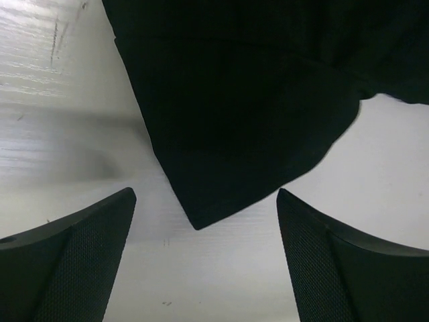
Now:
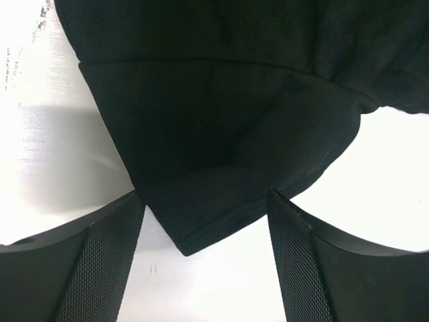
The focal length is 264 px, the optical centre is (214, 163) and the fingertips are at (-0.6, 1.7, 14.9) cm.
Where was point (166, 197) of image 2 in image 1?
[182, 169]
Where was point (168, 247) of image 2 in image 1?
[181, 221]
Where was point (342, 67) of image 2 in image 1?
[344, 54]
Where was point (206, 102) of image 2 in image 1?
[220, 80]
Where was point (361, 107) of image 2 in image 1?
[360, 93]
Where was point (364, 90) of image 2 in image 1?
[364, 77]
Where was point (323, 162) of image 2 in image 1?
[326, 143]
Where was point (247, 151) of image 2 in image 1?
[255, 128]
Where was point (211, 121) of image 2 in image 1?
[224, 98]
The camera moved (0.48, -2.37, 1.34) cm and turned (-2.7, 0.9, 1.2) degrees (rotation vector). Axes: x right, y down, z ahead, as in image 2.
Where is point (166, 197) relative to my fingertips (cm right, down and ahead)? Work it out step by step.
Match in image 1: (182, 169)
Lens distortion: small
Corrected for the turn = (182, 169) rotated by (2.7, -0.9, -1.2) degrees = (178, 157)
Parallax in y = 157 - 197 = -40 px
Pixels from centre = 157 - 163 = -6 px
Depth = (focal length × move down - pixels from centre × move ahead) / parallax = (264 × (-2.37) - (-6) × 1.34) / (-40) = (-625.68 - (-8.04)) / (-40) = -617.64 / (-40) = 15.4 cm
Right of the camera = (x - centre x) × depth / focal length = (166 - 214) × 15.4 / 264 = -2.8 cm
Down from the camera = (y - centre y) × depth / focal length = (197 - 163) × 15.4 / 264 = 2.0 cm
From the fingertips = (right, down, depth) - fingertips = (-2.8, 2.0, 15.4) - (-0.6, 1.7, 14.9) = (-2.2, 0.3, 0.5) cm
Would the fingertips close on that exact spot? maybe
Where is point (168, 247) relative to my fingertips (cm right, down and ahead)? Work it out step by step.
Match in image 1: (181, 221)
Lens distortion: small
Corrected for the turn = (181, 221) rotated by (2.7, -0.9, -1.2) degrees = (178, 209)
Parallax in y = 209 - 247 = -38 px
Pixels from centre = 209 - 163 = 46 px
Depth = (focal length × move down - pixels from centre × move ahead) / parallax = (264 × (-2.37) - 46 × 1.34) / (-38) = (-625.68 - 61.64) / (-38) = -687.32 / (-38) = 18.1 cm
Right of the camera = (x - centre x) × depth / focal length = (168 - 214) × 18.1 / 264 = -3.2 cm
Down from the camera = (y - centre y) × depth / focal length = (247 - 163) × 18.1 / 264 = 5.8 cm
From the fingertips = (right, down, depth) - fingertips = (-3.2, 5.8, 18.1) - (-0.6, 1.7, 14.9) = (-2.6, 4.1, 3.2) cm
Would the fingertips close on that exact spot? no
